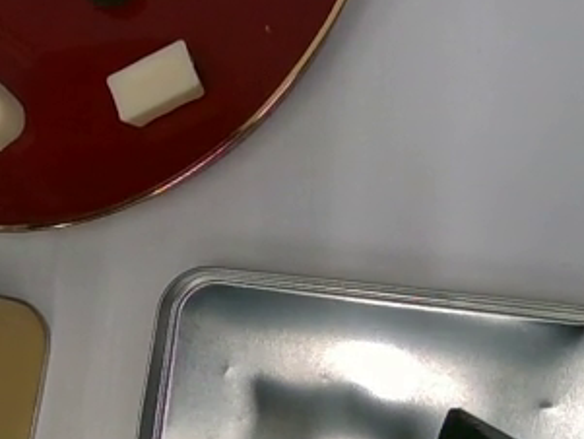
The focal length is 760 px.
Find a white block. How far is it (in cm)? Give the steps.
Pixel: (150, 88)
Edge pixels: (116, 105), (192, 67)
Size in pixels = √((192 − 116)² + (105 − 67)²) = 85 px
Actual size ≈ 3.6 cm
Distance = focal length × actual size ÷ size in pixels = 760 × 3.6 ÷ 85 = 32.2 cm
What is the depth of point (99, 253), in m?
0.34
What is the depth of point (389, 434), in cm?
29.1
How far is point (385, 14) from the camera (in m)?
0.30
